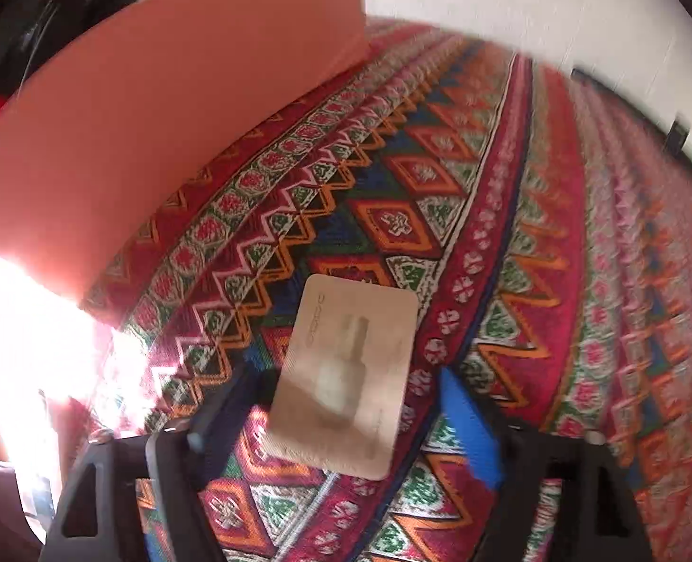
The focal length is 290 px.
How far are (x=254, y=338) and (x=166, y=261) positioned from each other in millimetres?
74

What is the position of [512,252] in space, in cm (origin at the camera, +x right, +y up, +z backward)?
(7.8, 1.4, -12.0)

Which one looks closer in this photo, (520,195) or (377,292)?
(377,292)

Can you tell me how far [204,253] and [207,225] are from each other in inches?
0.74

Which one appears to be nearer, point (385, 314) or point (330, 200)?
point (385, 314)

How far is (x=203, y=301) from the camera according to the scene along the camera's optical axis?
0.412 feet

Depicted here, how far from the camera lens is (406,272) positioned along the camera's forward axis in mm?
121

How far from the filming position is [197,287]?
0.423 feet

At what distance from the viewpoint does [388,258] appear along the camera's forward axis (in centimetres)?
12.5

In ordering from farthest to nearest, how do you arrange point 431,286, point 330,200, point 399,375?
point 330,200, point 431,286, point 399,375

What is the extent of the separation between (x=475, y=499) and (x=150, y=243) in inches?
8.18

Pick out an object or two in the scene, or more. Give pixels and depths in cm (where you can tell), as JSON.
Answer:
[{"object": "beige sachet", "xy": [347, 376]}, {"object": "patterned bench cloth", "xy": [561, 258], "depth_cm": 11.4}]

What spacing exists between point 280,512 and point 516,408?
0.099m

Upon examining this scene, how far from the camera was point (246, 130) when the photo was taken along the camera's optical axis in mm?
184

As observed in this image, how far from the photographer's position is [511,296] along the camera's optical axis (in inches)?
4.33

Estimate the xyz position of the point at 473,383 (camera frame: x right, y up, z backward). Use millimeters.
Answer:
(48, -38, -97)

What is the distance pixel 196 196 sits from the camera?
160 mm

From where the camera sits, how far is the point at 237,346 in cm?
11.5
